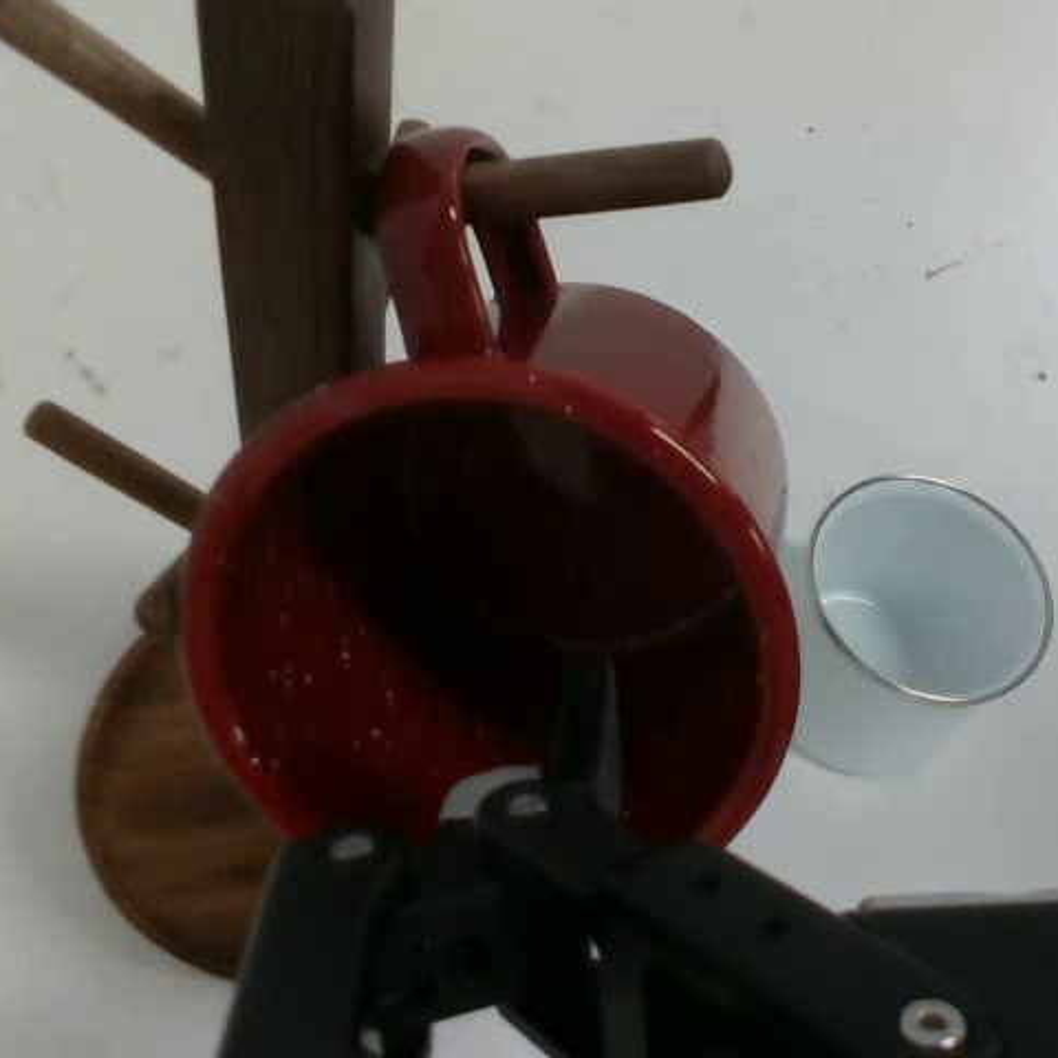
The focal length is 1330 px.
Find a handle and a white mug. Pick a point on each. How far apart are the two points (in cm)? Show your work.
Handle: at (428, 263), depth ≈ 20.5 cm
White mug: at (922, 600), depth ≈ 50.0 cm
Difference across the image ≈ 14.5 cm
Depth difference = 50.0 − 20.5 = 29.5 cm
Straight-line distance = √(difference across the image² + depth difference²) = √(14.5² + 29.5²) = 32.9 cm
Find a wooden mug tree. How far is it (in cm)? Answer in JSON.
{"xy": [285, 137], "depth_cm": 19.9}
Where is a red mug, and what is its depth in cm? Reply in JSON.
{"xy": [545, 490], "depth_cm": 27.5}
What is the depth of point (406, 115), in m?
0.600
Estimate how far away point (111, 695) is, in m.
0.428
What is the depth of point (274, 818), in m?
0.222
